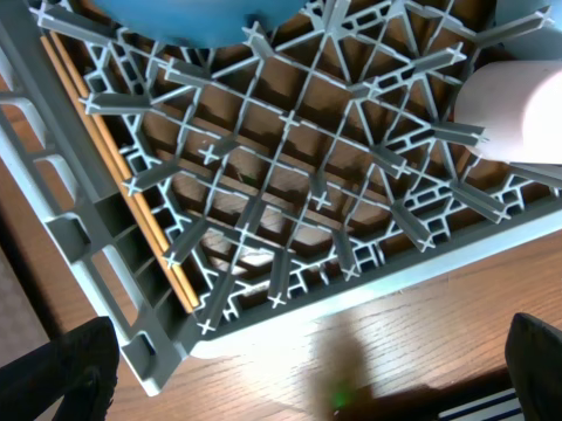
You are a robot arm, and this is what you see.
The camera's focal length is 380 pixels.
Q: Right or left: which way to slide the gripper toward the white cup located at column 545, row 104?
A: right
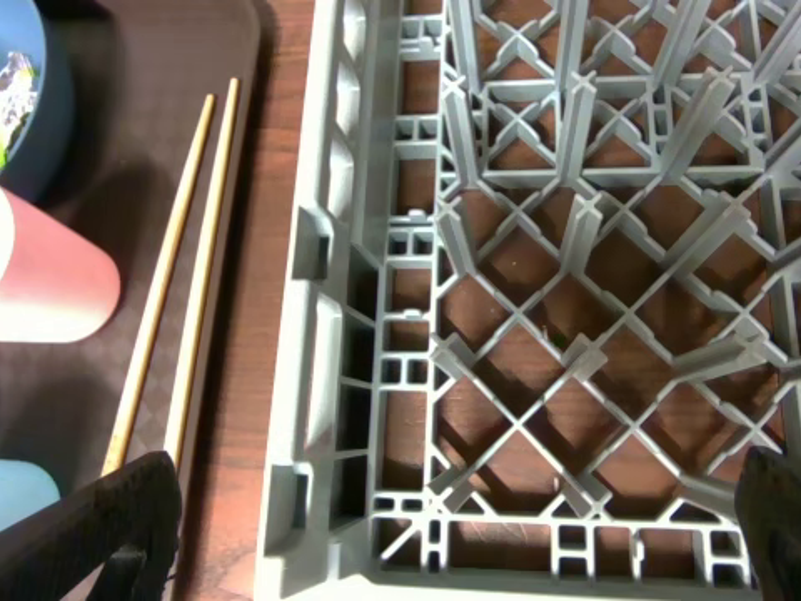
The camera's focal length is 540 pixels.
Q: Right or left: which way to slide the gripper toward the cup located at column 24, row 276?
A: left
